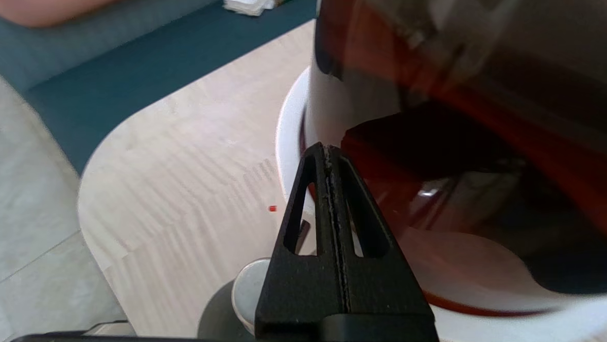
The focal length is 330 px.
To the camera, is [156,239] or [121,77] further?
[121,77]

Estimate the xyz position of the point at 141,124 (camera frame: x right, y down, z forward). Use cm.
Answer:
(-23.8, -6.8, 47.7)

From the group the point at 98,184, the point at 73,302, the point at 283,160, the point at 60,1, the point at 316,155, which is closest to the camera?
the point at 316,155

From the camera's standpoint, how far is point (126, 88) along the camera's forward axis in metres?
0.91

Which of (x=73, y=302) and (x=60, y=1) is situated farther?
(x=73, y=302)

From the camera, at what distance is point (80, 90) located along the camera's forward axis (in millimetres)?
902

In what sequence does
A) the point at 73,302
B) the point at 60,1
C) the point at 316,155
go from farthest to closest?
the point at 73,302 > the point at 60,1 > the point at 316,155

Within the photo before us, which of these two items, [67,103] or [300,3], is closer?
[67,103]

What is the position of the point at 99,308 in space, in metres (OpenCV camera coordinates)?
(-0.670, 0.450, 1.063)

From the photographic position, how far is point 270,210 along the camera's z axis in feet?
1.35

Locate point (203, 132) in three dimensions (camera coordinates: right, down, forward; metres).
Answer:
(-0.145, -0.055, 0.473)

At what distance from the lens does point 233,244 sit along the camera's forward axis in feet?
1.28

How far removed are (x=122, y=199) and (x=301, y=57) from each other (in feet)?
1.16

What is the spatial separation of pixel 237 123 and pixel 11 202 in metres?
1.30

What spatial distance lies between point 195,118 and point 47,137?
4.354 ft

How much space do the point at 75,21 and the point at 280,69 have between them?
28.26 inches

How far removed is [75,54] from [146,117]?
668 mm

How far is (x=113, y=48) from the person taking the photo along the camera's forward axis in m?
0.99

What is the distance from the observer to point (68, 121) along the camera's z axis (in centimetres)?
84.4

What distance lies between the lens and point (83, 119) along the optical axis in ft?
2.78

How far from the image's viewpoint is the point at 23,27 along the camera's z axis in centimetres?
81.5

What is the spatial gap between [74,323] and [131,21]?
96.7 centimetres

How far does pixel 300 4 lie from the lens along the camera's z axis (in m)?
1.12
